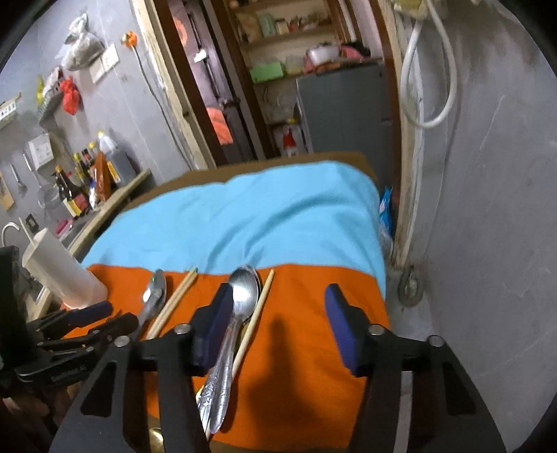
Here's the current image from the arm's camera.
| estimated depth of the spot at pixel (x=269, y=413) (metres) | 0.101 |
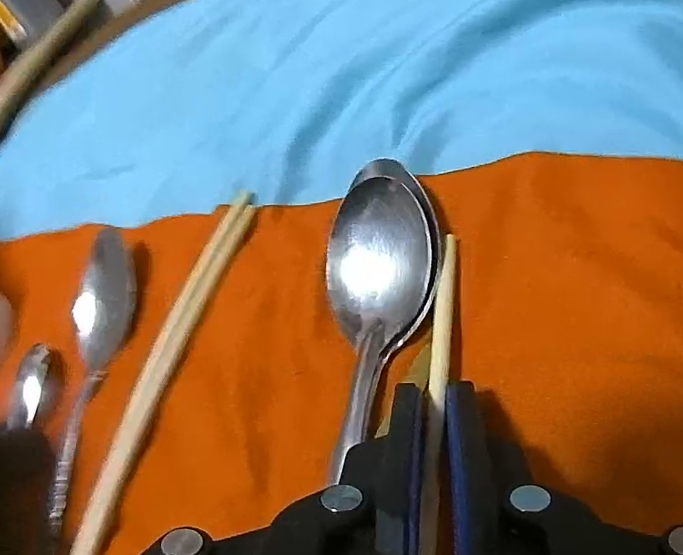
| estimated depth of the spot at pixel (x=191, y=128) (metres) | 0.226 |
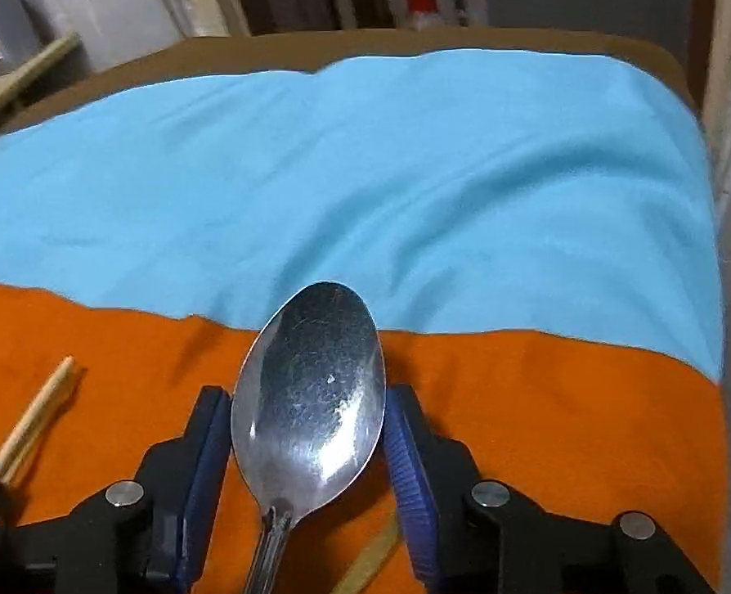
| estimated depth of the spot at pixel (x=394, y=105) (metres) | 0.208 |
